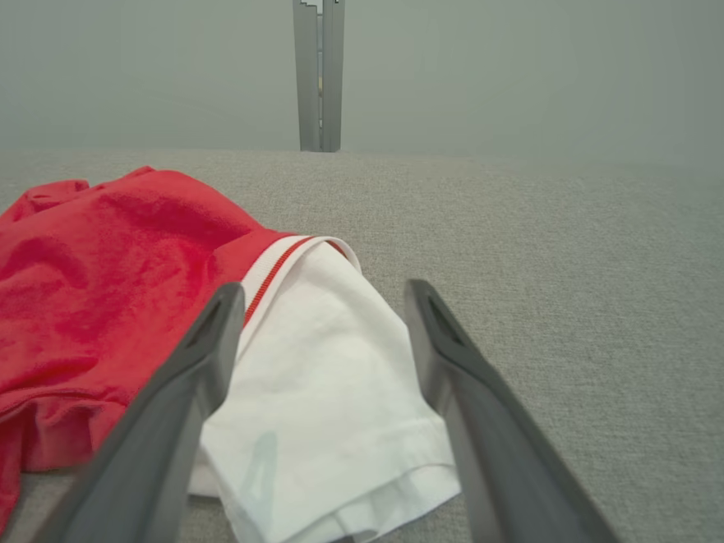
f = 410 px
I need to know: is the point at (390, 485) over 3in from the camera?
yes
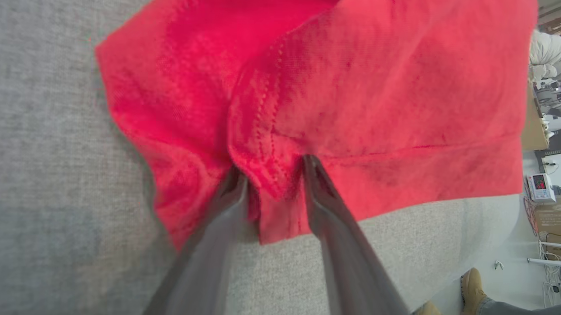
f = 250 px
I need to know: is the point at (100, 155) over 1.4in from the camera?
yes
